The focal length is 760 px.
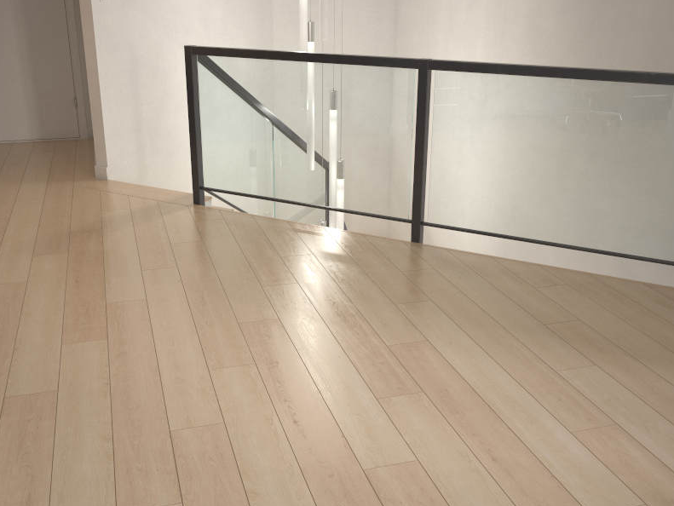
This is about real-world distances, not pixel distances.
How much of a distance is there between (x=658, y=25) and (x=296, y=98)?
1.98 metres

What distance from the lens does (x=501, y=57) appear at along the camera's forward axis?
5515 mm

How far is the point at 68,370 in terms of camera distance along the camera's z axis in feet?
9.31

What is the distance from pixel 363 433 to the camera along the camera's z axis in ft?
8.10

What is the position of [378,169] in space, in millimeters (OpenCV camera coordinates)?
(235, -467, 4253)

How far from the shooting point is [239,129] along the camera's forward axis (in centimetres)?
462

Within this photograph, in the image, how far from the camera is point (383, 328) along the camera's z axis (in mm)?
3208

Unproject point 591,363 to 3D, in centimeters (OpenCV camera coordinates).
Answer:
(99, 43, 293)

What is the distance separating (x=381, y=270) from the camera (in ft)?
12.6

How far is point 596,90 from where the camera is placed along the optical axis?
141 inches

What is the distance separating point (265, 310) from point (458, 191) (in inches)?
52.4

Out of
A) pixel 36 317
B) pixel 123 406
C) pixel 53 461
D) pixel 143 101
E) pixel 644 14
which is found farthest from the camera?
pixel 143 101

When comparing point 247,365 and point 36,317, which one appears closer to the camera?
point 247,365

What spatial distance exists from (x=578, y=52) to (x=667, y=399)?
2.63 meters

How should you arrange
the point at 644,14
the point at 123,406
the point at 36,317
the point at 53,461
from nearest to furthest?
the point at 53,461 < the point at 123,406 < the point at 36,317 < the point at 644,14

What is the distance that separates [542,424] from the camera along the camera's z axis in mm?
2526

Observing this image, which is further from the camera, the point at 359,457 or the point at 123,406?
the point at 123,406

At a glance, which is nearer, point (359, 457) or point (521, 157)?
point (359, 457)

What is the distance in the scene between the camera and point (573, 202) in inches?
149

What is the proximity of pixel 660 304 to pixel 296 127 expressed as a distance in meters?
2.19

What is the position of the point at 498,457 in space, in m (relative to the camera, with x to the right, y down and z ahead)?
(0.50, 0.64, 2.35)

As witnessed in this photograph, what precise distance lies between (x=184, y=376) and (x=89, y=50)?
3.26 m

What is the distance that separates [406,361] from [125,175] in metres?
3.44
